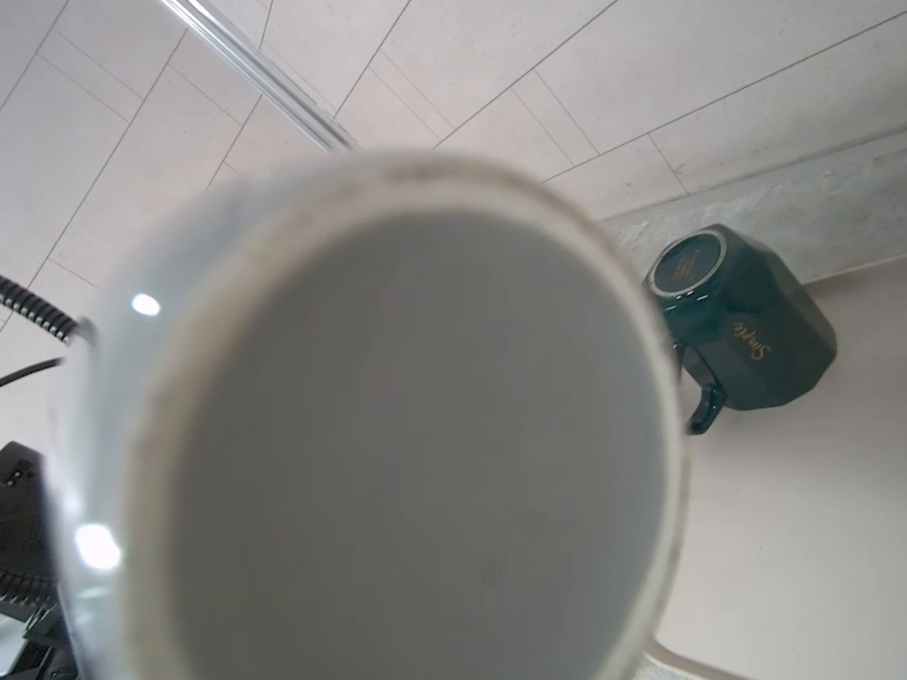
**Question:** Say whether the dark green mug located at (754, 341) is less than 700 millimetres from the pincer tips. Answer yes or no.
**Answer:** yes

